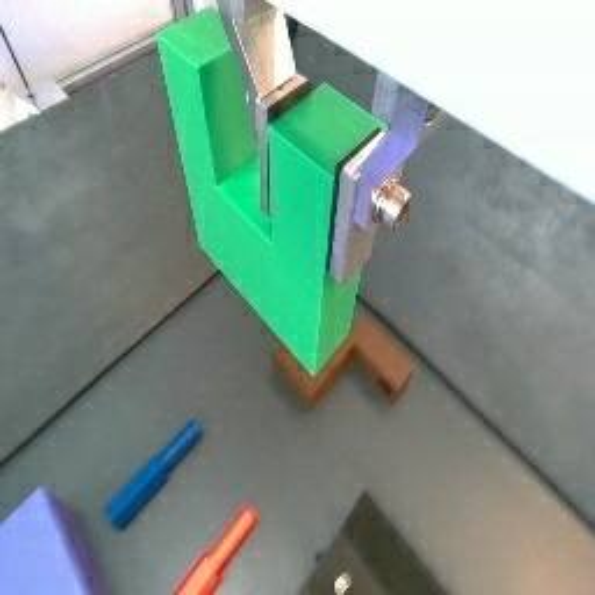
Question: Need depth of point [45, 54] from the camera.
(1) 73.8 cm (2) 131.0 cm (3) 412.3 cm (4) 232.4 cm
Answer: (1) 73.8 cm

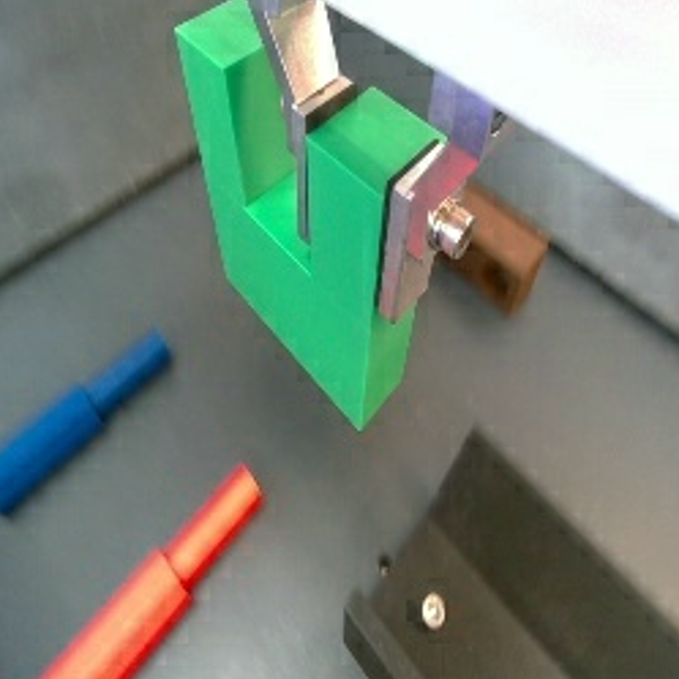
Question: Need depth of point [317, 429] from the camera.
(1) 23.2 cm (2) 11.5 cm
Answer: (1) 23.2 cm

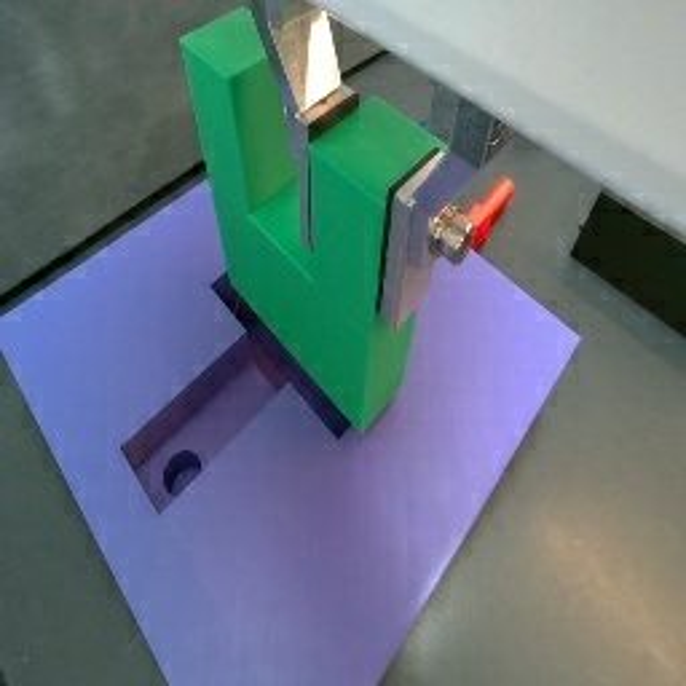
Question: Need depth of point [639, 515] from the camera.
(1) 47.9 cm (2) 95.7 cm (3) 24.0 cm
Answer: (3) 24.0 cm

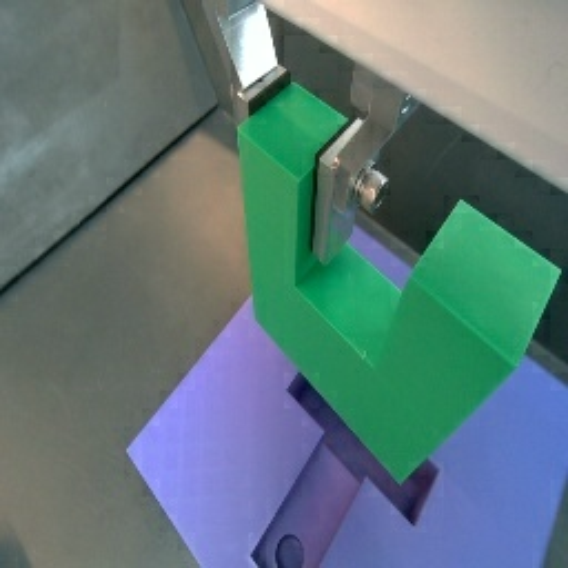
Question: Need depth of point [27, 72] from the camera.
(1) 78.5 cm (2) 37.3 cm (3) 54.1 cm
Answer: (2) 37.3 cm

